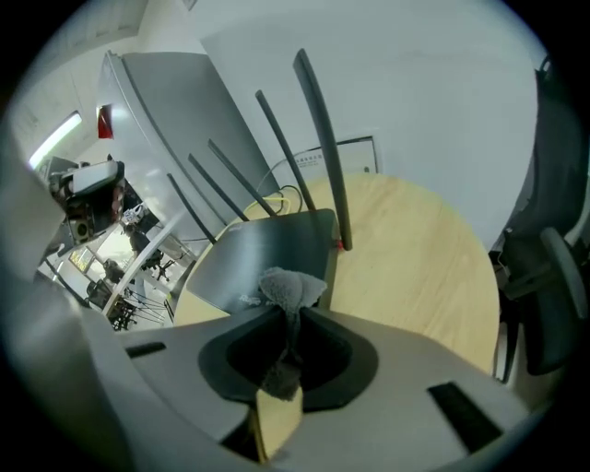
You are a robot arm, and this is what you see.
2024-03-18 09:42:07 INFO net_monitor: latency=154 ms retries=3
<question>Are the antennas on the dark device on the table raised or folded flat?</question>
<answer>The antennas are raised.</answer>
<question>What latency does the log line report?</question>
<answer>The log line reports a latency of 154 ms.</answer>
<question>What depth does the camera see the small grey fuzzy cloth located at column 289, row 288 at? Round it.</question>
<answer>Its depth is about 4 inches.</answer>
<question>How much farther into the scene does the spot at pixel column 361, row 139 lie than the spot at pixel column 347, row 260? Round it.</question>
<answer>Around 6 inches, I think.</answer>
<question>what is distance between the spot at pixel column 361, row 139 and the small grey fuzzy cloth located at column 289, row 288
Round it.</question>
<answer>That's roughly 17 inches.</answer>
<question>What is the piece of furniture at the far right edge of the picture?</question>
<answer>A black office chair</answer>
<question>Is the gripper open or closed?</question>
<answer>The gripper looks closed, with its jaws pinching a grey cloth.</answer>
